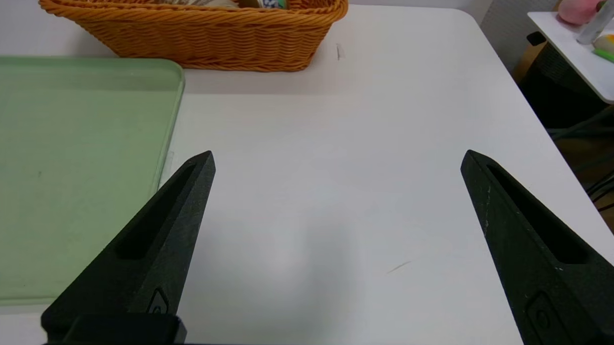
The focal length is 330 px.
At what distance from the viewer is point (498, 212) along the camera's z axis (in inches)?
3.97

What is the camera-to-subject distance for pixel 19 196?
27.2 centimetres

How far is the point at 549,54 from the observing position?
135.2 cm

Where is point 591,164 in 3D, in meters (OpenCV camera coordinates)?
(1.202, -0.032, 1.350)

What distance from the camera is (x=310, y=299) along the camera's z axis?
0.24 metres

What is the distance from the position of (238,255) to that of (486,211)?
7.56 inches

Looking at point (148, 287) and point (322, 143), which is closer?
point (148, 287)

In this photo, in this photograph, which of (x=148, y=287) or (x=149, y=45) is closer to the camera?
(x=148, y=287)

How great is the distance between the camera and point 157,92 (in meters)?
0.36

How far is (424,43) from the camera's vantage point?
45.2 centimetres

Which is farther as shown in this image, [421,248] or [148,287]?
[421,248]

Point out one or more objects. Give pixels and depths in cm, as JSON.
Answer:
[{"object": "white table", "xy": [336, 118], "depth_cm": 35.4}, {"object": "tray", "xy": [61, 168], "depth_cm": 29.1}]

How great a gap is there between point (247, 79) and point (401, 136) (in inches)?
7.45

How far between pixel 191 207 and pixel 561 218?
0.33m

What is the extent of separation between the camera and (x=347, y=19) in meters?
0.48

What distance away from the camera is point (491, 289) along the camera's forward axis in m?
0.25

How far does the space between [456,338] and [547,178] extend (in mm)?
198

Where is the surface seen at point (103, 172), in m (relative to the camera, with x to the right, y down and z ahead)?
(-0.183, 0.000, 0.291)
